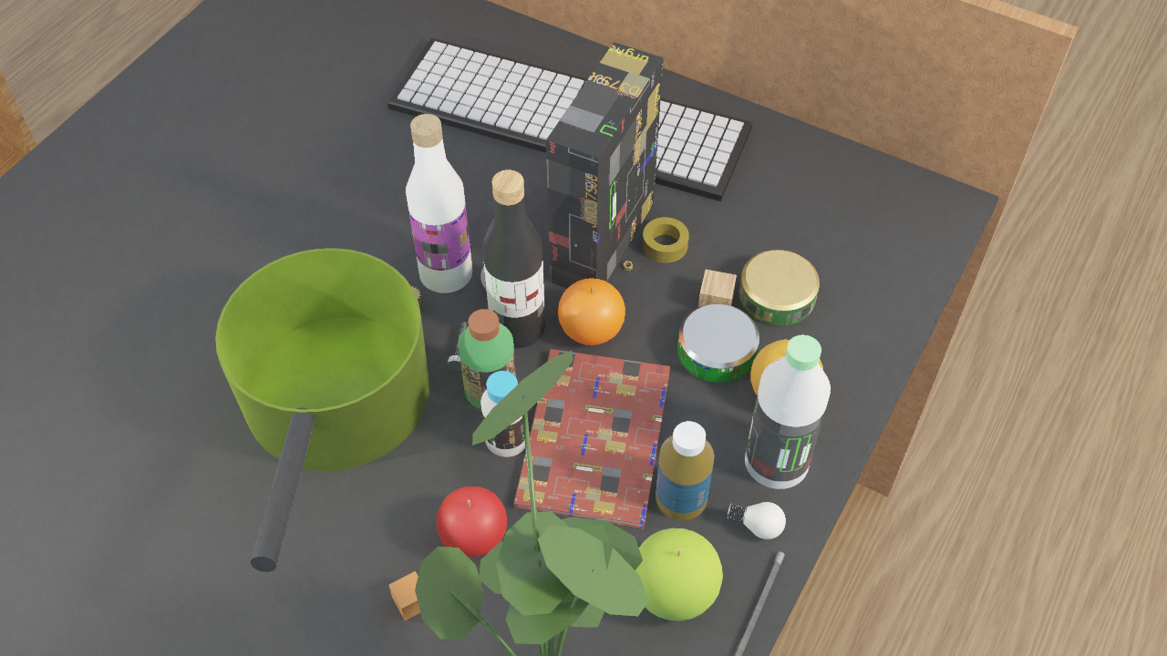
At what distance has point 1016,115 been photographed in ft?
4.60

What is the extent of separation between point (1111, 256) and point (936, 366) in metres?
0.81

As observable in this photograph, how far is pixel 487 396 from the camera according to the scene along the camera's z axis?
4.039ft

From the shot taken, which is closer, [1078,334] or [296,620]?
[296,620]

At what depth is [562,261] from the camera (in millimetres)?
1382

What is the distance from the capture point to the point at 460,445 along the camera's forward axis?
1.29 m

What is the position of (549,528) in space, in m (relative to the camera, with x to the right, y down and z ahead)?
(-0.024, 0.143, 0.902)

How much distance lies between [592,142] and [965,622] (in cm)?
111.9

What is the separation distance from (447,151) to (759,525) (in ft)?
2.04

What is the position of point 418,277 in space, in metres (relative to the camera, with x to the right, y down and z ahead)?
(-0.186, -0.057, 1.426)

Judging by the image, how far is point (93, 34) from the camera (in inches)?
108.47

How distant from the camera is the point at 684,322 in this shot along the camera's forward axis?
1346 mm

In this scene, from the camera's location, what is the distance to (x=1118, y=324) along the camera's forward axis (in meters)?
2.29

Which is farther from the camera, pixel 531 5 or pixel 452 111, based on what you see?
pixel 531 5

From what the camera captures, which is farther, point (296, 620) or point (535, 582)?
point (296, 620)

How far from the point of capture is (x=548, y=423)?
1.30 meters

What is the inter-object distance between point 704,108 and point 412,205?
0.46m
